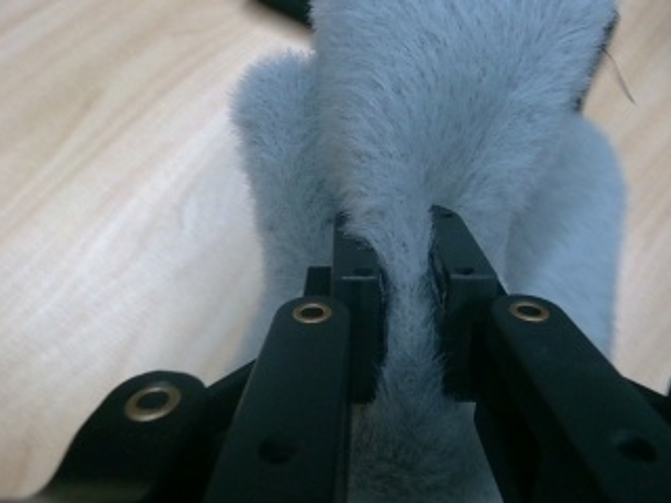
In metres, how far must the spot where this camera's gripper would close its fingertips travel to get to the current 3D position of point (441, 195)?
0.023

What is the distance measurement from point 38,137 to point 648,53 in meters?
0.308

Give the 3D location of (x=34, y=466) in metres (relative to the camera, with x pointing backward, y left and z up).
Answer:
(-0.174, 0.111, -0.080)

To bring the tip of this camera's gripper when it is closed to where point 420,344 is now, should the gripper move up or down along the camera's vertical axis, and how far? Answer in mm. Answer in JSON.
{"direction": "down", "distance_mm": 18}

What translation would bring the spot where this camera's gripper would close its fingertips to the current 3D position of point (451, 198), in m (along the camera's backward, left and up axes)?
(-0.012, -0.015, 0.017)

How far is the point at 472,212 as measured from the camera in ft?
0.404

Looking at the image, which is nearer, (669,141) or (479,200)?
(479,200)

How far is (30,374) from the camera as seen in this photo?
183 millimetres

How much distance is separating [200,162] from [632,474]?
7.84 inches

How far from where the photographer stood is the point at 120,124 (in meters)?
0.214

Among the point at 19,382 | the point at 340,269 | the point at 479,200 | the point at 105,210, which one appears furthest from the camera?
the point at 105,210

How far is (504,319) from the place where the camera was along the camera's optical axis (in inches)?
2.87

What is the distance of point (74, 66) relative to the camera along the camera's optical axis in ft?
0.728

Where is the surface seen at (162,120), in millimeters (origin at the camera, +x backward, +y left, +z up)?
(-215, 80, 61)

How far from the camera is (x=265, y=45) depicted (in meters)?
0.228

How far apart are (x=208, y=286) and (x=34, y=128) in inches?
4.31

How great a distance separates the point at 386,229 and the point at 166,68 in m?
0.173

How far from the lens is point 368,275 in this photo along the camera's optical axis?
8.8cm

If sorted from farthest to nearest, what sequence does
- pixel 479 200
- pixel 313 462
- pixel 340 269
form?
pixel 479 200
pixel 340 269
pixel 313 462

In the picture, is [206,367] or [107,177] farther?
[107,177]

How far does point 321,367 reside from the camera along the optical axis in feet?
0.211

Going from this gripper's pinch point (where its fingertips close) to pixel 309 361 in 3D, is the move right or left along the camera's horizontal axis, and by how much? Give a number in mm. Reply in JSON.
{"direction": "left", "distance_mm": 20}

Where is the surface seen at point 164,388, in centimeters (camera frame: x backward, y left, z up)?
(-6.4, 2.4, -1.9)

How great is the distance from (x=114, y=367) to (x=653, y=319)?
0.752ft

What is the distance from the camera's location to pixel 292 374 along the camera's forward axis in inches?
2.49

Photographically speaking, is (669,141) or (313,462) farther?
(669,141)
